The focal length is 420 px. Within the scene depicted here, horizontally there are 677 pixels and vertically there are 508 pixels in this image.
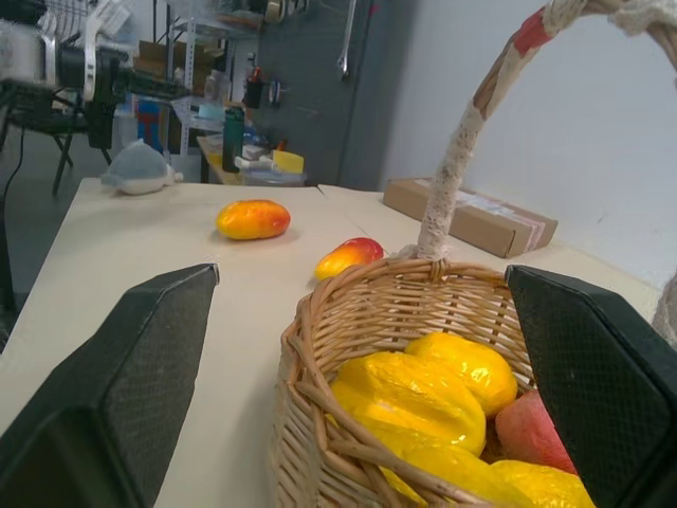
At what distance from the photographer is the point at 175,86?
18.42 inches

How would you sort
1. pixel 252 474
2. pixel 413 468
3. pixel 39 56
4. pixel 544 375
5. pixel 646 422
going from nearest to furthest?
1. pixel 646 422
2. pixel 544 375
3. pixel 413 468
4. pixel 252 474
5. pixel 39 56

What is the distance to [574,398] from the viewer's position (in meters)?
0.073

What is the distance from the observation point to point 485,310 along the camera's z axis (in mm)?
293

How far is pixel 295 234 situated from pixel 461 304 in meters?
0.319

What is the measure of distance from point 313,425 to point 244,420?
0.129 metres

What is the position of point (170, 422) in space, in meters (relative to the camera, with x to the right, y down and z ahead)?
(-0.028, 0.030, 0.072)

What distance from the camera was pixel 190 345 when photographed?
8.2cm

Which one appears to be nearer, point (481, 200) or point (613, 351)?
point (613, 351)

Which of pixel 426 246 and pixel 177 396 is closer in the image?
pixel 177 396

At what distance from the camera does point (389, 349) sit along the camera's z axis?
30.2 cm

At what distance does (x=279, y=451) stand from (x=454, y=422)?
96 mm

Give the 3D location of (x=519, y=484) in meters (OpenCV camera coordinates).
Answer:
(0.089, 0.112, 0.199)

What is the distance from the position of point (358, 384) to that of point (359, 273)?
0.066 meters

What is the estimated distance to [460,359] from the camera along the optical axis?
0.265 m

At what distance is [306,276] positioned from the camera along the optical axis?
1.536 feet

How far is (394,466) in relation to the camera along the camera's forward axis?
126 millimetres

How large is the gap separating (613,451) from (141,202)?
24.21 inches

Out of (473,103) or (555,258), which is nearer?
(473,103)

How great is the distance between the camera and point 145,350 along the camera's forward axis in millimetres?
64

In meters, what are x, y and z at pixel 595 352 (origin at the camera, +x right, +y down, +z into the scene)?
(0.043, 0.017, 0.068)

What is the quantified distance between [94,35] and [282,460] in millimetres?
426

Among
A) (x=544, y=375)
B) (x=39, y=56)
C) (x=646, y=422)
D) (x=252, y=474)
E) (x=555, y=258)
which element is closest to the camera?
(x=646, y=422)
